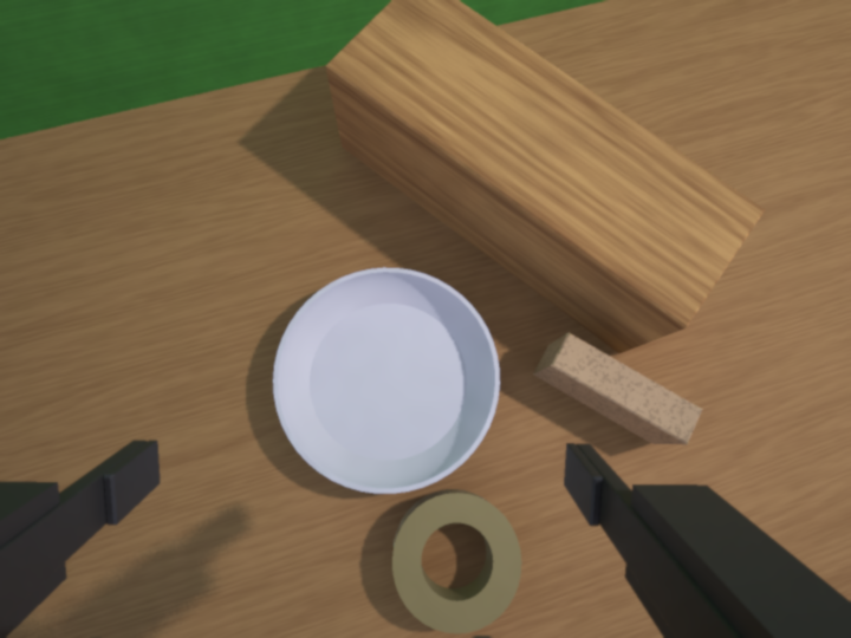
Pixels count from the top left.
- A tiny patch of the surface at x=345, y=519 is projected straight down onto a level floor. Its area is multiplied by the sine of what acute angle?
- 90°
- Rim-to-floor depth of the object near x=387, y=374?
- 1.8 centimeters
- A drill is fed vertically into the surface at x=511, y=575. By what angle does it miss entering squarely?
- 0°
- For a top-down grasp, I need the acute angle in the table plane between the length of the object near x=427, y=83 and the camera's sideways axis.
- 38°
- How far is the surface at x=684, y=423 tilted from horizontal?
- 0°
